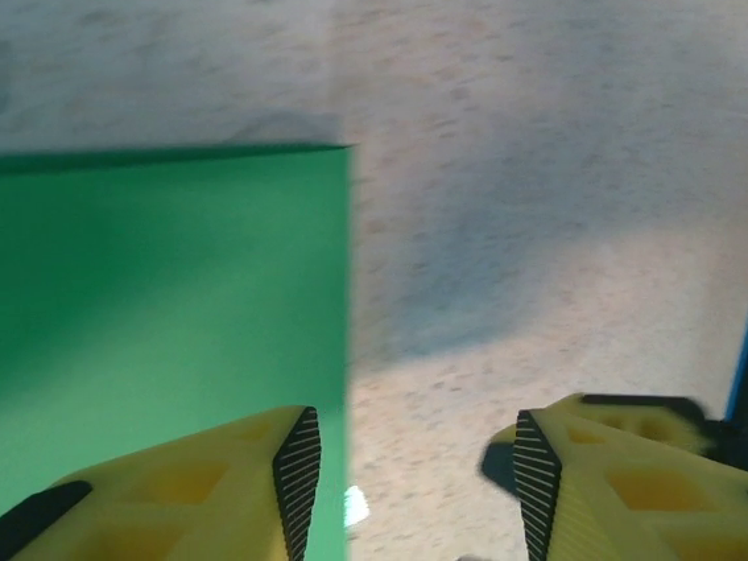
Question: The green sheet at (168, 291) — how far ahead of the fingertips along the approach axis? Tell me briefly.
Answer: 3.5 cm ahead.

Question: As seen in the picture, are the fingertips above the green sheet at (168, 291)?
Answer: No.

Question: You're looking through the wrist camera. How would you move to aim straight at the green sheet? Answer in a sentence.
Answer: That's 6.0 cm to the left and 0.7 cm up.

